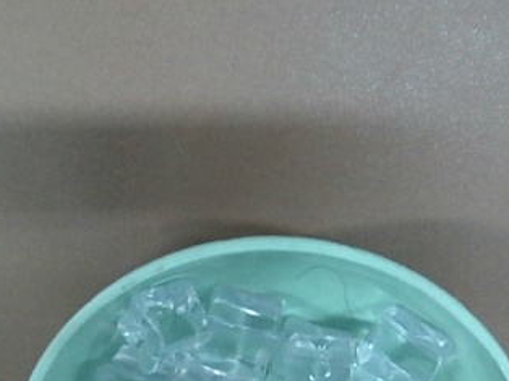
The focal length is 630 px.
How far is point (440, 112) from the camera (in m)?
0.189
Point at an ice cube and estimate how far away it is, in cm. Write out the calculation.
Location: (312, 362)
Opposite edges: (273, 362), (348, 372)
Apparent size = √((348 - 273)² + (372 - 362)²) = 76 px
Physical size ≈ 2.3 cm
Depth = focal length · physical size / apparent size = 630 · 2.3 / 76 = 19.1 cm
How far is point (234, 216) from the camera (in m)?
0.195
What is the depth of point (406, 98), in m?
0.188
